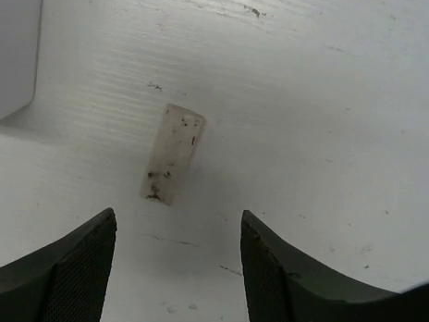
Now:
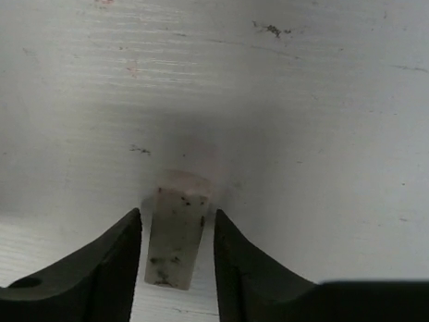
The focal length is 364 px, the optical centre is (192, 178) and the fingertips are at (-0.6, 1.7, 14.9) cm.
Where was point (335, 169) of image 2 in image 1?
[286, 116]
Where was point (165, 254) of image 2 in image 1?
[160, 169]
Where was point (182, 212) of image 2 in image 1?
[180, 131]
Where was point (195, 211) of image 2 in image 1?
[189, 131]
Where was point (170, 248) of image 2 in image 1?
[165, 163]
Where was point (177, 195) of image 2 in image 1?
[179, 117]
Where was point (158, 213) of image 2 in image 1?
[162, 131]
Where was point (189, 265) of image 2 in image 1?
[177, 180]
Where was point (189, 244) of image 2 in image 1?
[180, 161]
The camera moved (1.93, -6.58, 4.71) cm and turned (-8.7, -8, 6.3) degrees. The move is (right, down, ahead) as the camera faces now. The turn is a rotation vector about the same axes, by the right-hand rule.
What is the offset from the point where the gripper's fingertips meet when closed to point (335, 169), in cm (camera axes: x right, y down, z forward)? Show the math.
In image 1: (286, 116)
Lens distortion: small
Corrected for the turn = (286, 116) rotated by (8.7, 8, -6.3) degrees = (336, 39)
Parallax in y = 39 - 169 = -130 px
Pixels from centre = 39 - 178 = -139 px
Depth = (focal length * move down - pixels from centre * move ahead) / parallax = (364 * (-6.58) - (-139) * 4.71) / (-130) = (-2395.12 - (-654.69)) / (-130) = -1740.43 / (-130) = 13.4 cm
Right of the camera = (x - centre x) * depth / focal length = (335 - 192) * 13.4 / 364 = 5.3 cm
Down from the camera = (y - centre y) * depth / focal length = (169 - 178) * 13.4 / 364 = -0.3 cm
Offset = (right, down, depth) - fingertips = (5.3, -0.3, 13.4) - (-0.6, 1.7, 14.9) = (5.9, -2.0, -1.5) cm
Would closing now pinch that exact spot? no
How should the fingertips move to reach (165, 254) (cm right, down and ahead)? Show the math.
In image 1: (160, 169)
Lens distortion: small
Corrected for the turn = (160, 169) rotated by (8.7, 8, -6.3) degrees = (207, 114)
Parallax in y = 114 - 254 = -140 px
Pixels from centre = 114 - 178 = -64 px
Depth = (focal length * move down - pixels from centre * move ahead) / parallax = (364 * (-6.58) - (-64) * 4.71) / (-140) = (-2395.12 - (-301.44)) / (-140) = -2093.68 / (-140) = 15.0 cm
Right of the camera = (x - centre x) * depth / focal length = (165 - 192) * 15.0 / 364 = -1.1 cm
Down from the camera = (y - centre y) * depth / focal length = (254 - 178) * 15.0 / 364 = 3.1 cm
Offset = (right, down, depth) - fingertips = (-1.1, 3.1, 15.0) - (-0.6, 1.7, 14.9) = (-0.5, 1.4, 0.1) cm
Would closing now pinch that exact spot? yes
